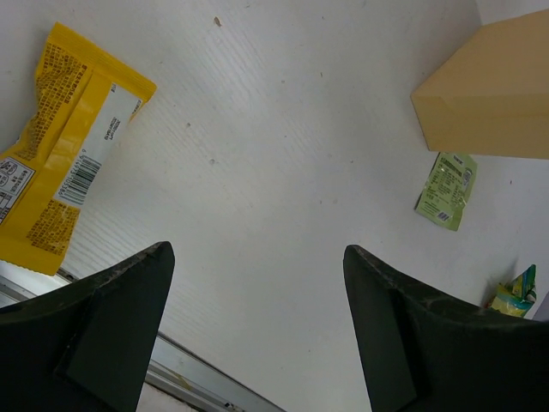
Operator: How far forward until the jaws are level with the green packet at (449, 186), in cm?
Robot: 22.1 cm
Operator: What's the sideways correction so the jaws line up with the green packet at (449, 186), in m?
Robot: right 0.241 m
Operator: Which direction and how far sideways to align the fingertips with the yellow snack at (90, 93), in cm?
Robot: left 10.2 cm
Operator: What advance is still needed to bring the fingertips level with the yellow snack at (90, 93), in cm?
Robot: 9.8 cm
